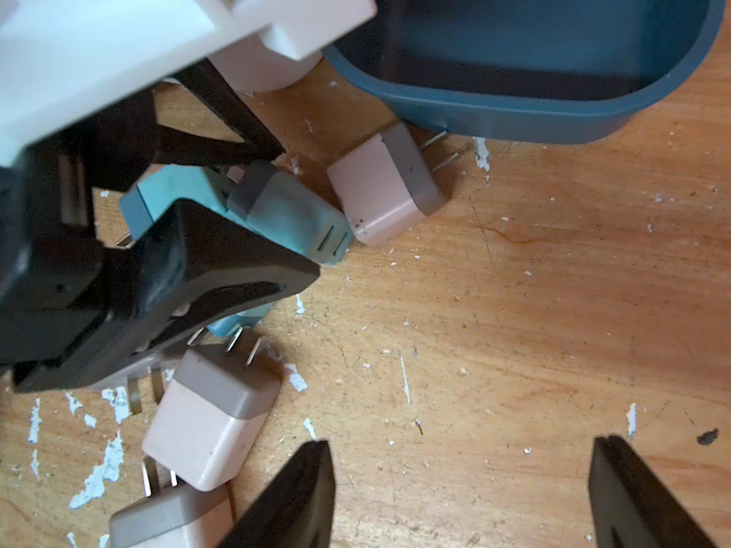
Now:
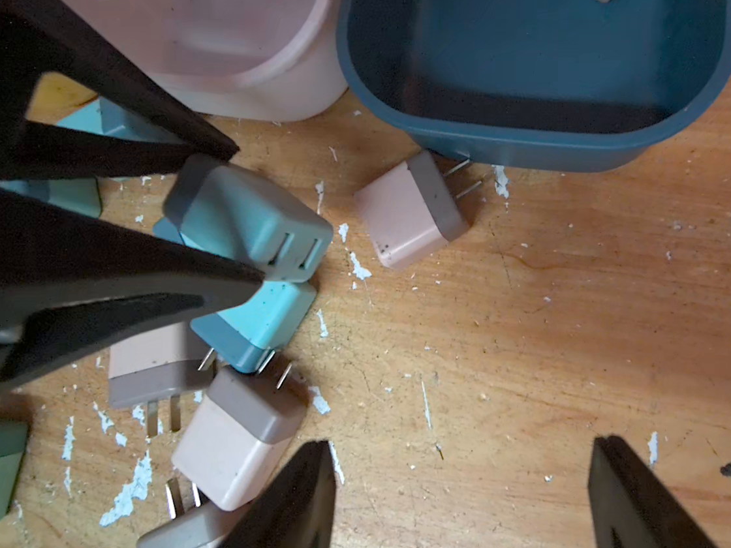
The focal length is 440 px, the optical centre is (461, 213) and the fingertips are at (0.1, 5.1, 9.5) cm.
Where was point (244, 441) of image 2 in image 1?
[218, 420]
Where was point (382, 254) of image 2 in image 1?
[357, 229]
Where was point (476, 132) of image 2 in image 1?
[455, 99]
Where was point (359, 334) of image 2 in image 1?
[337, 310]
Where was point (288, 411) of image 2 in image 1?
[260, 386]
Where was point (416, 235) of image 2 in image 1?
[391, 208]
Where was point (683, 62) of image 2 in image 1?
[666, 30]
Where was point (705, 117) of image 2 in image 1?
[689, 87]
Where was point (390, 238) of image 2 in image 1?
[365, 212]
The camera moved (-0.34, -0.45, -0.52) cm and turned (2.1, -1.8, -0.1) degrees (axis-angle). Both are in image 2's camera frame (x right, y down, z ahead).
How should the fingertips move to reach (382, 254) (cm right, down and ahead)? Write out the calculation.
Match in image 1: (357, 229)
Lens distortion: small, but non-square pixels can throw off triangulation
Estimated depth ≈ 21.1 cm
Right of the camera = (x - centre x) * depth / focal length = (382 - 461) * 21.1 / 440 = -3.8 cm
Down from the camera = (y - centre y) * depth / focal length = (254 - 213) * 21.1 / 440 = 2.0 cm
From the fingertips = (right, down, depth) - fingertips = (-3.8, 2.0, 21.1) - (0.1, 5.1, 9.5) = (-3.9, -3.1, 11.6) cm
Is that point where the fingertips would close? no
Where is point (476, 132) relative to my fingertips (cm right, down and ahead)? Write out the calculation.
Match in image 1: (455, 99)
Lens distortion: small, but non-square pixels can throw off triangulation
Estimated depth ≈ 17.5 cm
Right of the camera ≈ 0.6 cm
Down from the camera ≈ -3.0 cm
From the fingertips = (right, down, depth) - fingertips = (0.6, -3.0, 17.5) - (0.1, 5.1, 9.5) = (0.5, -8.1, 8.0) cm
Is that point where the fingertips would close? no
